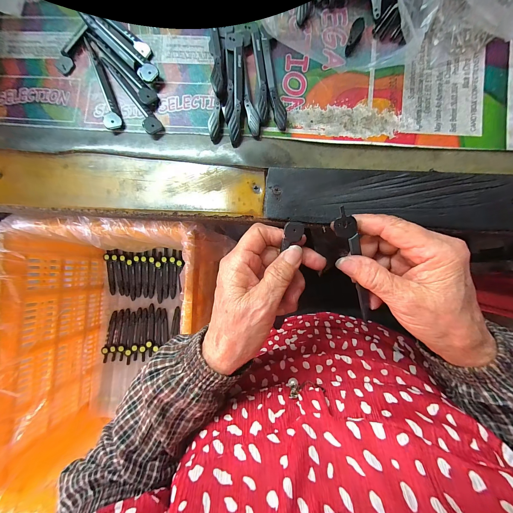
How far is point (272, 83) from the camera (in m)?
0.212
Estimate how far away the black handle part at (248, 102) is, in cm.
21.6
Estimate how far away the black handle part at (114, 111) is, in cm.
23.1
